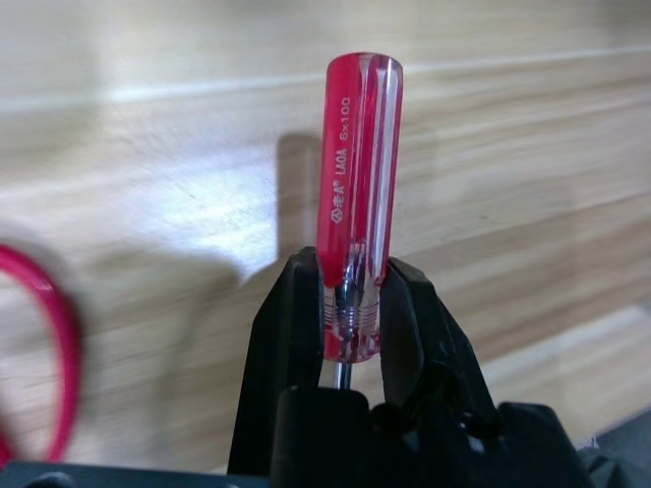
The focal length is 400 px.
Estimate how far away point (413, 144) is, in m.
0.184
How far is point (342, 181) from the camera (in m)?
0.113
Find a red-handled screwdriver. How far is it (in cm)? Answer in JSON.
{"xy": [364, 80], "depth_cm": 10.6}
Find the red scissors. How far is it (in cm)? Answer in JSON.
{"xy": [16, 263], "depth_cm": 13.4}
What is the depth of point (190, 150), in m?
0.156
